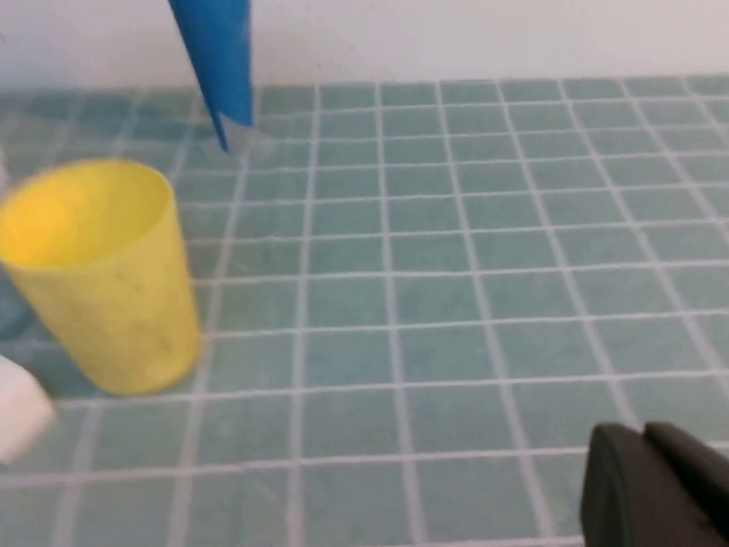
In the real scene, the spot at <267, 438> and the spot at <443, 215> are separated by 20.1 centimeters, point to point.
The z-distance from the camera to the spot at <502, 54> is 60.0 centimeters.
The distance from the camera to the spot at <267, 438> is 32.1 centimeters.
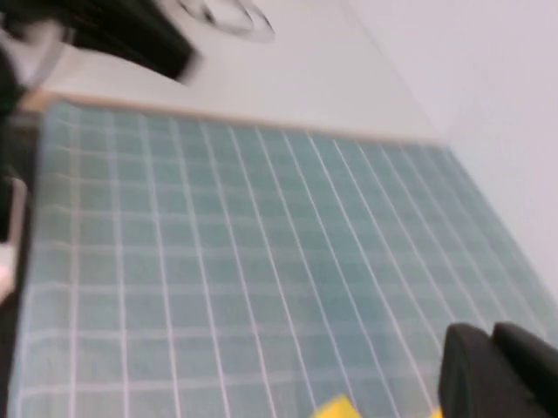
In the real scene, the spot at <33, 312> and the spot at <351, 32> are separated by 83.4 centimeters, point to point.
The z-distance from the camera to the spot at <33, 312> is 43.9 centimeters.
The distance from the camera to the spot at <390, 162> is 78.5 centimeters.
